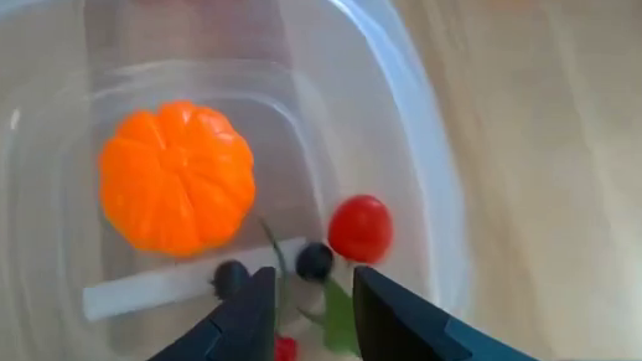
If the picture were gradually cropped from its right side, which of the orange mandarin at 176,176 or the small red cherry tomato at 360,228 would survive longer?
Answer: the orange mandarin
After a horizontal flip of the image, would the orange mandarin at 176,176 sit on the right side of the small red cherry tomato at 360,228?
Answer: yes
